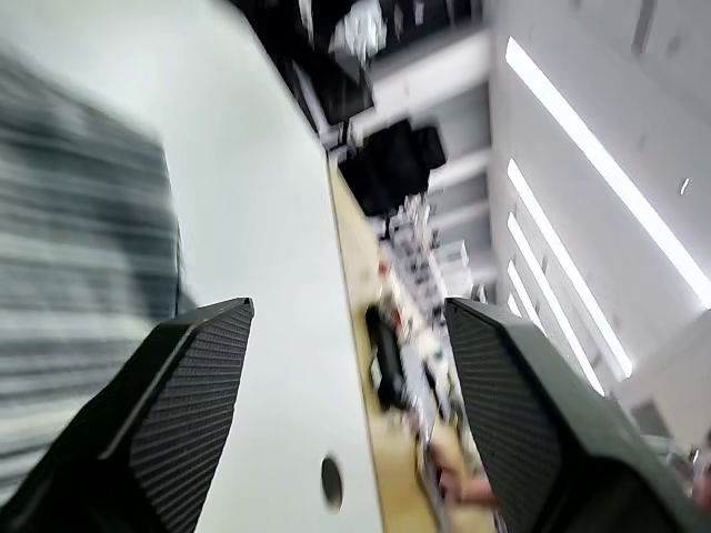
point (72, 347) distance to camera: 5.8 in
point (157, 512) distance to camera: 2.3 in
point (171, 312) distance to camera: 8.0 in
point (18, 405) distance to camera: 4.8 in
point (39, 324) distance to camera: 5.4 in
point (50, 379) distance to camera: 5.3 in
